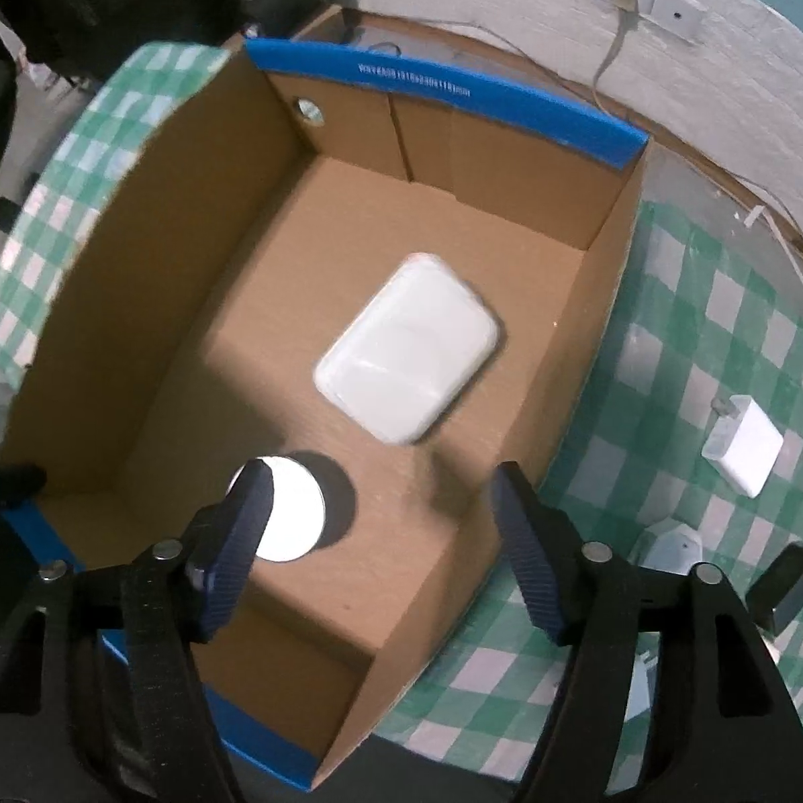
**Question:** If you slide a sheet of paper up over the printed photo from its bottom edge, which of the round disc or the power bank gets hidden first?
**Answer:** the round disc

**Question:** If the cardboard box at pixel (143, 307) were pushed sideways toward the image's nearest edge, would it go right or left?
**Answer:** left

